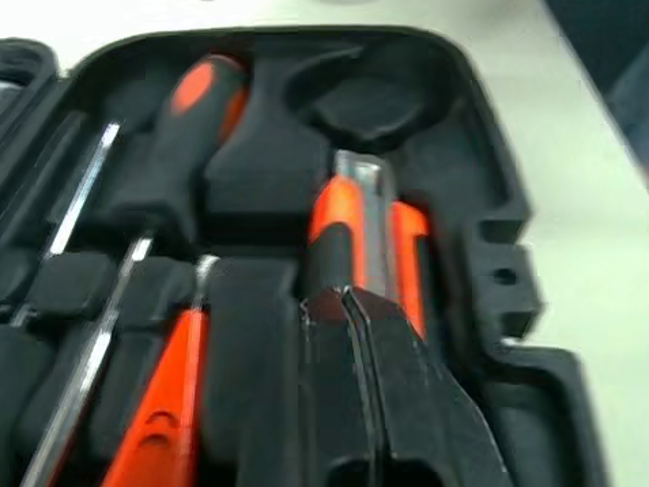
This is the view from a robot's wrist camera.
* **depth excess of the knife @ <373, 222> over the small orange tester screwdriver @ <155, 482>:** 4 centimeters
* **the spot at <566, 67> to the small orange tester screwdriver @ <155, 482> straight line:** 21 centimeters
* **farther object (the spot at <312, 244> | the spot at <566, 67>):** the spot at <566, 67>
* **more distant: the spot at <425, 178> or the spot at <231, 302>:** the spot at <425, 178>
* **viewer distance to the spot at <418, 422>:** 6 centimeters
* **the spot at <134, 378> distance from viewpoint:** 10 centimeters
